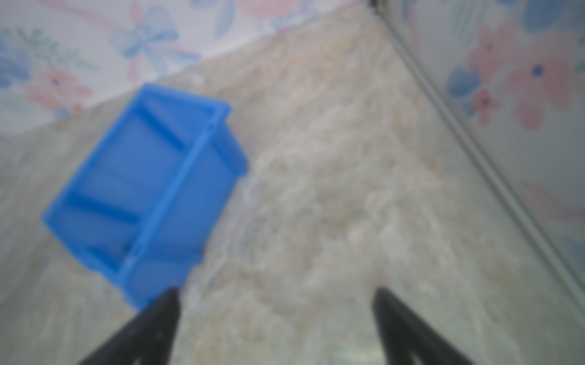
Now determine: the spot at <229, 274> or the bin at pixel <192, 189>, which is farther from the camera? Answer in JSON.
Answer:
{"value": "spot at <229, 274>"}
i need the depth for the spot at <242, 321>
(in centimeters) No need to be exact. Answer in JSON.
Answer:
{"value_cm": 25}
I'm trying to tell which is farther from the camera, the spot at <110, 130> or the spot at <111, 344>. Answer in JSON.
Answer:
{"value": "spot at <110, 130>"}
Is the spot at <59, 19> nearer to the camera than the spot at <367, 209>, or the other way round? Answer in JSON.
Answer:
{"value": "spot at <367, 209>"}
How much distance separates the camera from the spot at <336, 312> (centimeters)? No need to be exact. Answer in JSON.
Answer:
{"value_cm": 23}
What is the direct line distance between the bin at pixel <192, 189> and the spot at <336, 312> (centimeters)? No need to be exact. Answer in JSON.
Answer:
{"value_cm": 21}
